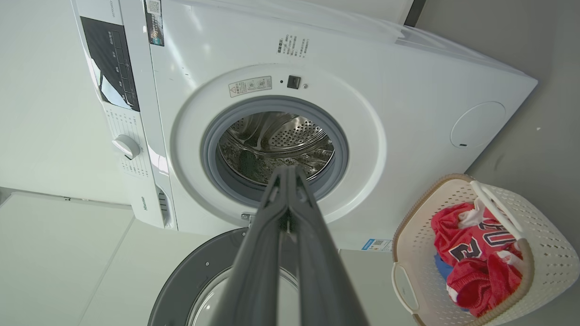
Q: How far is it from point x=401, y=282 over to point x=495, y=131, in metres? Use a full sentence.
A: A straight line from point x=401, y=282 to point x=495, y=131 would be 0.40m long.
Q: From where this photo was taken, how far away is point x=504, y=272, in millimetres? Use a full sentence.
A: The range from the camera to point x=504, y=272 is 377mm.
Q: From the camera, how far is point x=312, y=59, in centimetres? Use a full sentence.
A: Point x=312, y=59 appears at a camera distance of 38cm.
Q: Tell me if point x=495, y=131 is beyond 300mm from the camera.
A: Yes.
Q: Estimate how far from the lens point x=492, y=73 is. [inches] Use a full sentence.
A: The camera is separated from point x=492, y=73 by 16in.
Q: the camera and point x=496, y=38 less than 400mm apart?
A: No.
